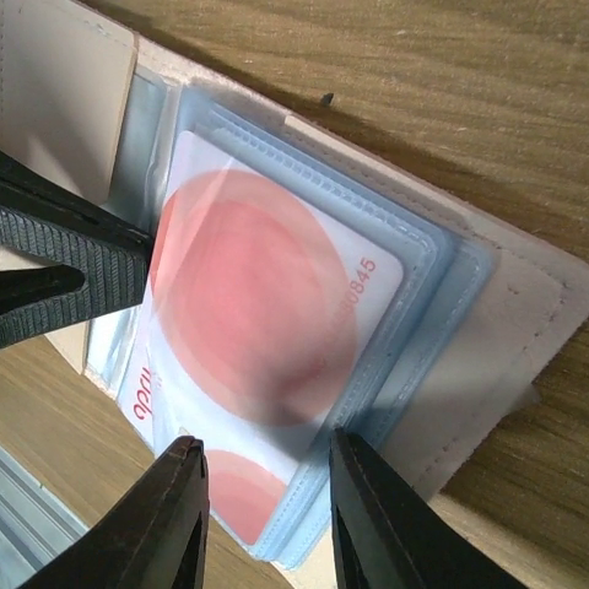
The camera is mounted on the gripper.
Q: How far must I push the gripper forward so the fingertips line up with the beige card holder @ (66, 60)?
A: 2.8 inches more.
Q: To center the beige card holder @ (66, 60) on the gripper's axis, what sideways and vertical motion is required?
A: Move the gripper 2.1 inches to the left and 2.8 inches up.
